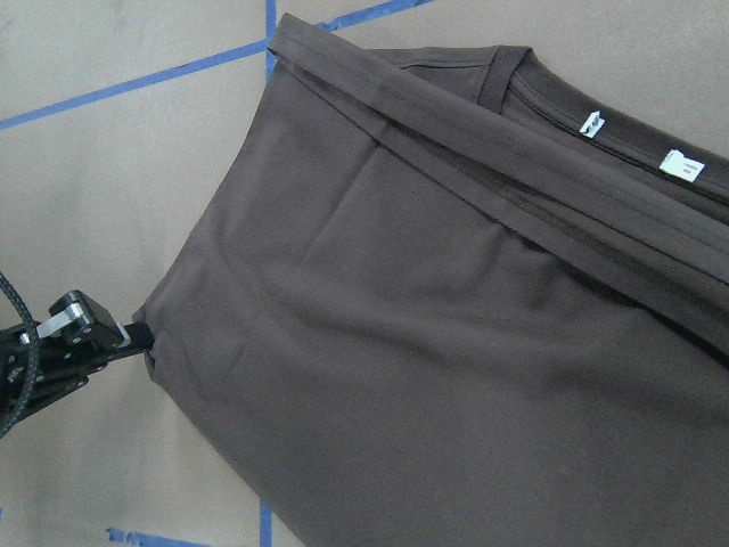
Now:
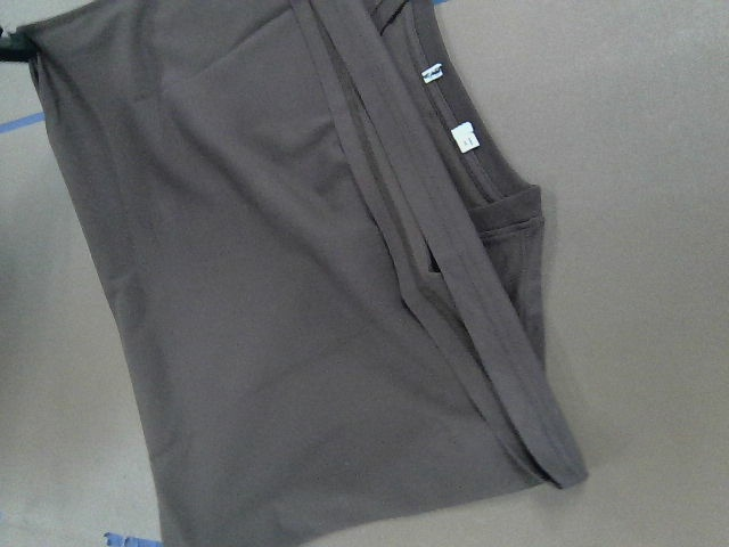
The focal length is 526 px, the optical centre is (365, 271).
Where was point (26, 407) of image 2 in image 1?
hidden
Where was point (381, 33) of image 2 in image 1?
moved
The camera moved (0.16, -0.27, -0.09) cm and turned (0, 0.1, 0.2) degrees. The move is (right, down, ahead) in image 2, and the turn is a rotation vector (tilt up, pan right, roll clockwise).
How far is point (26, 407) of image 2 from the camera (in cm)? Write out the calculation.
In image 1: hidden, so can't triangulate
Depth ~ 49.0 cm
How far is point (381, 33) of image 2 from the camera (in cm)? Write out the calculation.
In image 1: it moved, so can't triangulate
Depth ~ 37.9 cm
